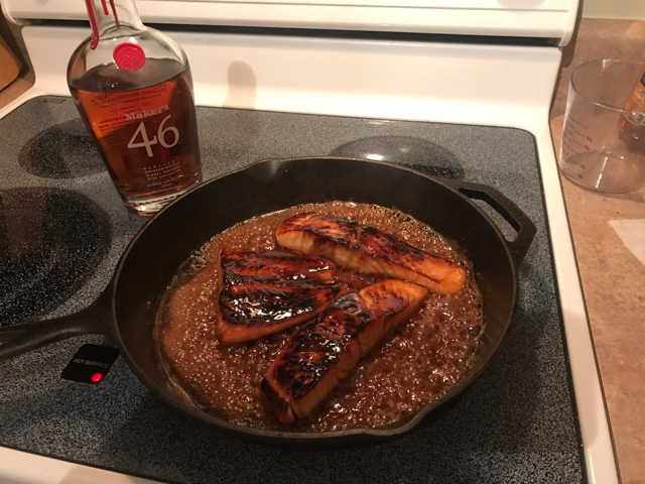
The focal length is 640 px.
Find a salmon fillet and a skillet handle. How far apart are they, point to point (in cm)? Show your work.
Salmon fillet: at (368, 251), depth ≈ 54.1 cm
Skillet handle: at (504, 212), depth ≈ 52.1 cm
Difference in the image plane ≈ 11.5 cm
Depth difference = 54.1 - 52.1 = 2.0 cm
Total distance = √(difference in the image plane² + depth difference²) = √(11.5² + 2.0²) = 11.7 cm
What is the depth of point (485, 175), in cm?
67.3
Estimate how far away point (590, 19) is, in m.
0.690
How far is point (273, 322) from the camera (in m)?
0.493
